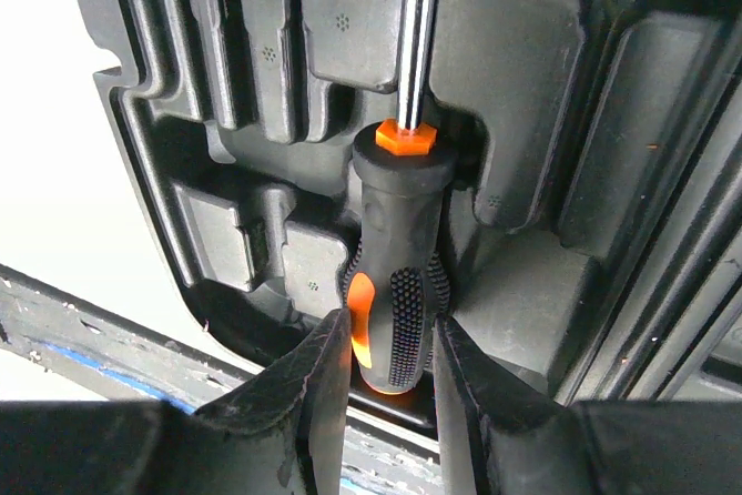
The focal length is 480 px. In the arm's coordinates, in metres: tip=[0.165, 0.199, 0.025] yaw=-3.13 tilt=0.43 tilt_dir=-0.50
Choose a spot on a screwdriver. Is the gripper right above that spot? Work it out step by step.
Screwdriver: pixel (405, 160)
Going straight down, the gripper lands at: (393, 322)
Error right in the picture: about 0.007 m
Error up in the picture: about 0.060 m
Picture right, in the arm's axes = (cos(yaw), sin(yaw)) = (cos(-3.13), sin(-3.13)) = (-1.000, -0.012)
Picture up, in the arm's axes = (-sin(yaw), cos(yaw)) = (0.012, -1.000)
Move = error right * picture right + error up * picture up = 0.007 * (-1.000, -0.012) + 0.060 * (0.012, -1.000) = (-0.006, -0.060) m
Goal = tip + move = (0.165, 0.199) + (-0.006, -0.060) = (0.159, 0.139) m
Distance to move = sqrt((-0.006)^2 + (-0.060)^2) = 0.060 m
Lined up (within 0.02 m)? 0.060 >= 0.02, so no
